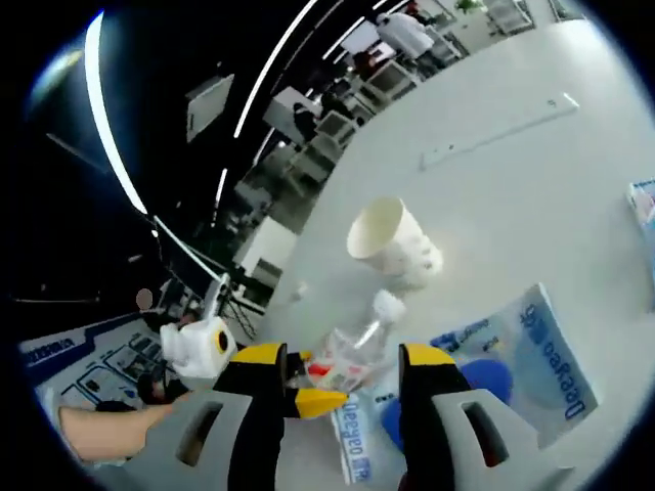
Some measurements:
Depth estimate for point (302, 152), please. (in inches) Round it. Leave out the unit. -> 153
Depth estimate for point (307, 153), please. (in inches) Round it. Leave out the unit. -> 153
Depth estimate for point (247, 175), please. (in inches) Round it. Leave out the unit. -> 170
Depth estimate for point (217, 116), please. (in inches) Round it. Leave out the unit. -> 109
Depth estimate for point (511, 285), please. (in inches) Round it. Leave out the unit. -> 5
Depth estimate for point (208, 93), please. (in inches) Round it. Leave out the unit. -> 77
